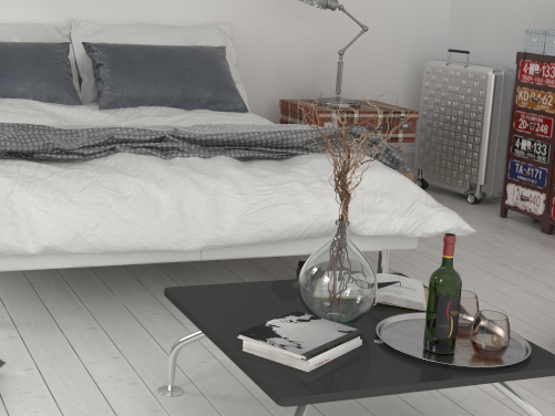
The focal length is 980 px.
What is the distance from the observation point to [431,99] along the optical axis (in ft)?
20.2

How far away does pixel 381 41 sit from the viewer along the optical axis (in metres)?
6.33

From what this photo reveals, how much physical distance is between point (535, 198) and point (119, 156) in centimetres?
260

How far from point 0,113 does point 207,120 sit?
0.97 meters

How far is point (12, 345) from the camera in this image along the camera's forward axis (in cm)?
321

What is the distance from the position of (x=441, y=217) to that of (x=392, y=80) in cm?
275

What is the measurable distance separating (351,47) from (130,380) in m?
3.70

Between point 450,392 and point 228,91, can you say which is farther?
point 228,91

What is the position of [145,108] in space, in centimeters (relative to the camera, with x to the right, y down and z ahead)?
(-68, -51, 500)

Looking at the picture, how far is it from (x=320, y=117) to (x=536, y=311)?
1.88m

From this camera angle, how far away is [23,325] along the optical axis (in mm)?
3390

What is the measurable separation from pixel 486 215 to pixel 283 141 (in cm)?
203

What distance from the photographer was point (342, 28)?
6188mm

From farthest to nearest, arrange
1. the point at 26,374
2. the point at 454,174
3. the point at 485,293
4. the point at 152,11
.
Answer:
the point at 454,174
the point at 152,11
the point at 485,293
the point at 26,374

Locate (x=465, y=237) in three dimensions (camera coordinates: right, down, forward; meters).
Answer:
(0.96, 0.15, 5.14)

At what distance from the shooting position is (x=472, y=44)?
6.30 meters

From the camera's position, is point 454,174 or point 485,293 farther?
point 454,174

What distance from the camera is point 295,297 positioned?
2.91 m

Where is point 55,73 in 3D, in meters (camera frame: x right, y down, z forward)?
(-1.11, -0.68, 4.85)

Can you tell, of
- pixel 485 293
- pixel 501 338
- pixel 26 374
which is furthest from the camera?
pixel 485 293

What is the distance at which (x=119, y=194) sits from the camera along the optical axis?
3404 mm

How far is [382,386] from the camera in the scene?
2304 mm

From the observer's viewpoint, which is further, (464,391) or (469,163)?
(469,163)
